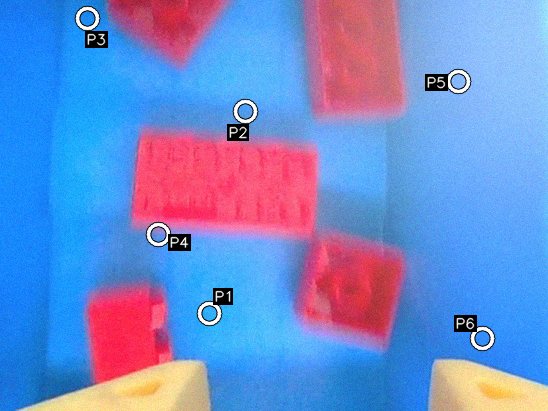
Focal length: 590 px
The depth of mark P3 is 22cm.
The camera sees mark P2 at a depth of 23cm.
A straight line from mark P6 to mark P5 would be 8cm long.
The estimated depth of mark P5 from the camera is 18cm.
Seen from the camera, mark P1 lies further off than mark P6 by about 6cm.
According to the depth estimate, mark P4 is 22cm from the camera.
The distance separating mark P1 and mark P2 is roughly 8cm.
